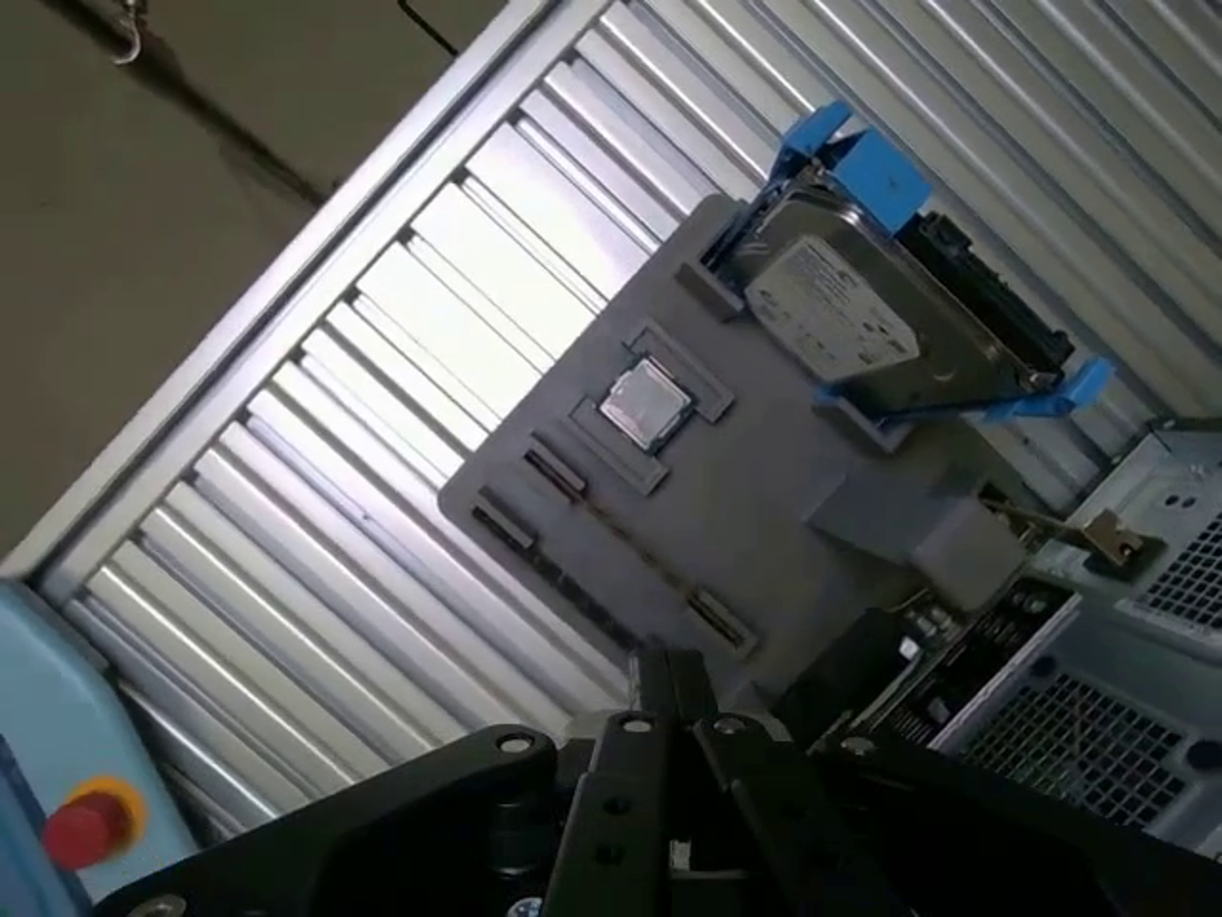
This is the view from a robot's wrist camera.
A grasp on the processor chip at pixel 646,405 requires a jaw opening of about 4 cm.
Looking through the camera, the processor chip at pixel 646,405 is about 35 cm away.
